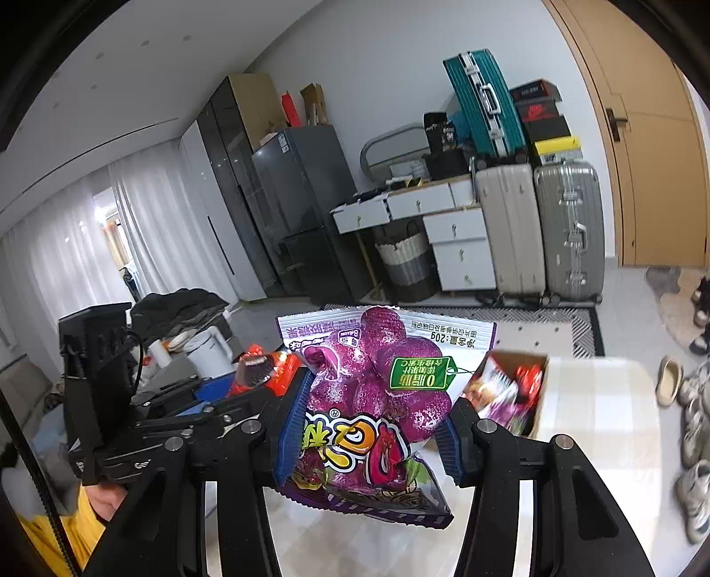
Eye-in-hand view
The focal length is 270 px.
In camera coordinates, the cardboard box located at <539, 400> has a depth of 0.4 meters.
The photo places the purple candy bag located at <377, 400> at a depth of 0.1 meters.
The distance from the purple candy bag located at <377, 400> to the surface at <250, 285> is 4.2 meters.
